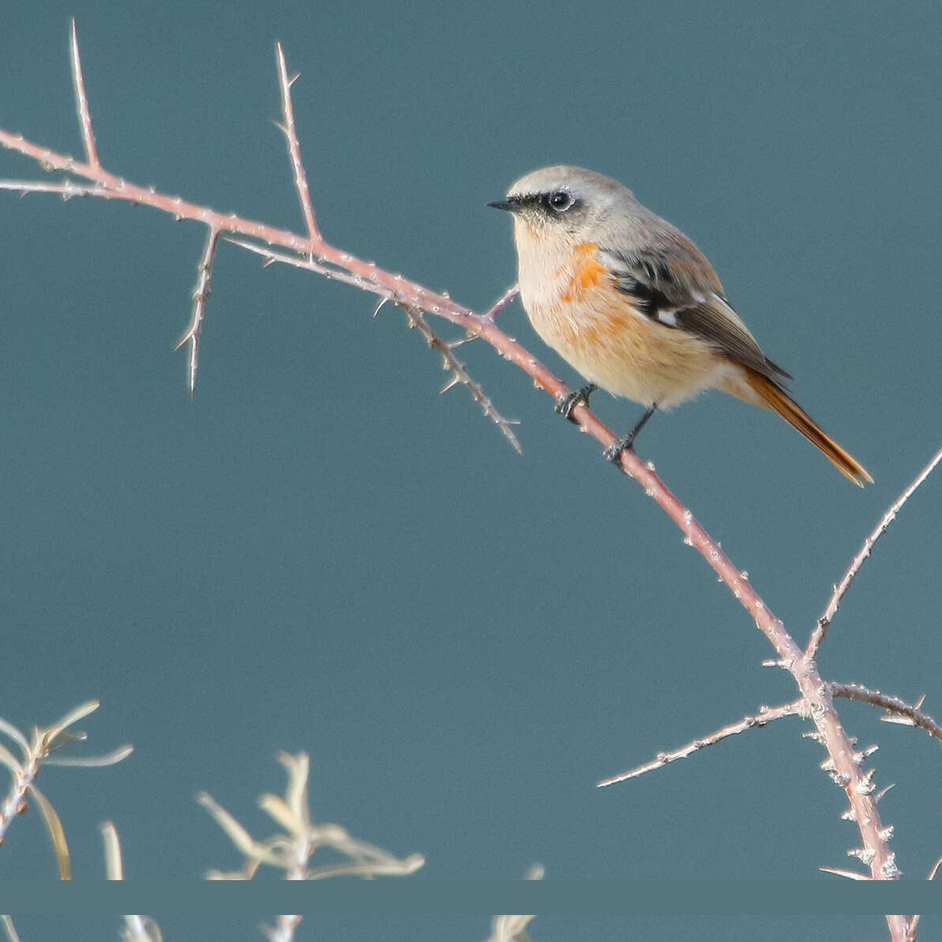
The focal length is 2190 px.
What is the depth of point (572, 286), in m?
0.744
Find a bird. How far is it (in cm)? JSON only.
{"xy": [638, 304], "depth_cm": 74.2}
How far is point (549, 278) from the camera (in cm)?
75.0
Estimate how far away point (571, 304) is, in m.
0.742
